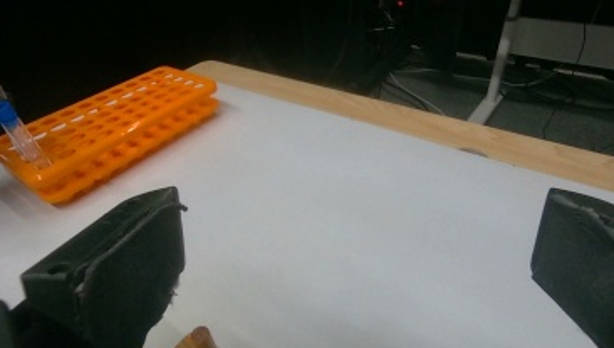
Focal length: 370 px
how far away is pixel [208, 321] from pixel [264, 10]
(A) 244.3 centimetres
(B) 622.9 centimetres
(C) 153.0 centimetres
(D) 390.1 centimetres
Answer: C
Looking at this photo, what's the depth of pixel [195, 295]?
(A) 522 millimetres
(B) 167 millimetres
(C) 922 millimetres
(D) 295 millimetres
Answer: D
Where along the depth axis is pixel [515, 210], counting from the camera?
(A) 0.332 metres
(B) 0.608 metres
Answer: A
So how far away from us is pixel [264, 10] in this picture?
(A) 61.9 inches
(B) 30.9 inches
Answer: A
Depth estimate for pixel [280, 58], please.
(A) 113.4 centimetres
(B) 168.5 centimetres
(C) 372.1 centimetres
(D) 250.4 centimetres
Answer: B
